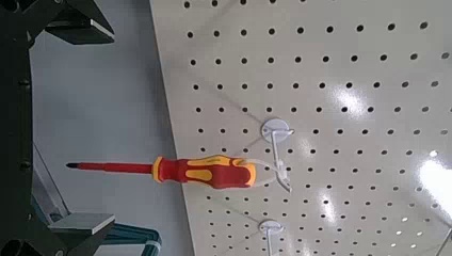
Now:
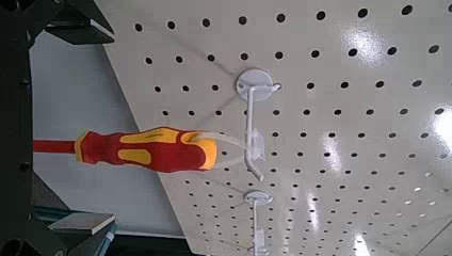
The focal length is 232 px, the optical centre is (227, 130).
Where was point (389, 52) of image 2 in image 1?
[369, 110]
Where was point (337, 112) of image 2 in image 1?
[335, 152]
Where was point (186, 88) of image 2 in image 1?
[222, 130]
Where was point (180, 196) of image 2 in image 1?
[201, 226]
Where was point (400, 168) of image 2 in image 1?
[388, 199]
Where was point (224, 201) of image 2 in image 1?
[240, 230]
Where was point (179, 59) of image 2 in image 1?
[221, 109]
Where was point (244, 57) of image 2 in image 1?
[269, 109]
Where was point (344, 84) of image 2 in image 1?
[340, 131]
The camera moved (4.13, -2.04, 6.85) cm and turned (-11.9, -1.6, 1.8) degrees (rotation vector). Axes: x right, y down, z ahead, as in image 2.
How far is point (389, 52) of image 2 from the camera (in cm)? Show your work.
Same point in image 1: (369, 110)
Lens distortion: small
Without the rotation = (369, 110) rotated by (11.9, 1.6, -1.8) degrees = (383, 54)
Parallax in x = 383 − 389 = -6 px, too small to triangulate
Depth by eye ≈ 17.9 cm
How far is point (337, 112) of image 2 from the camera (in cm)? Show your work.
Same point in image 1: (335, 152)
Lens distortion: small
Without the rotation = (335, 152) rotated by (11.9, 1.6, -1.8) degrees = (343, 100)
Parallax in y = 100 − 112 = -12 px
Pixels from centre = 100 − 130 = -30 px
Depth = (focal length × move down − pixels from centre × move ahead) ÷ parallax = (232 × (-2.04) − (-30) × 6.85) ÷ (-12) = (-473.28 − (-205.5)) ÷ (-12) = -267.78 ÷ (-12) = 22.3 cm
